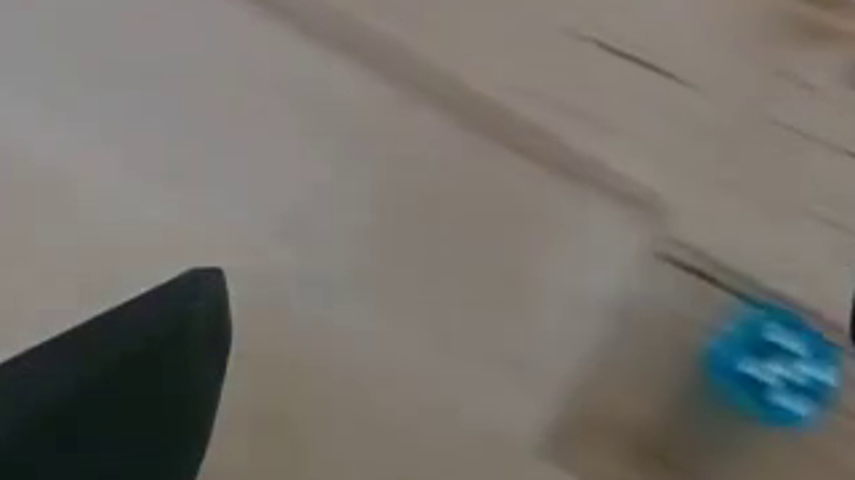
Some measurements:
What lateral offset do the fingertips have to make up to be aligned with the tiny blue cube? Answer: Right by 3.2cm
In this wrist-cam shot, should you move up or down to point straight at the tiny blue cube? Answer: Down
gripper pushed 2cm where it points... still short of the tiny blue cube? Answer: Nope
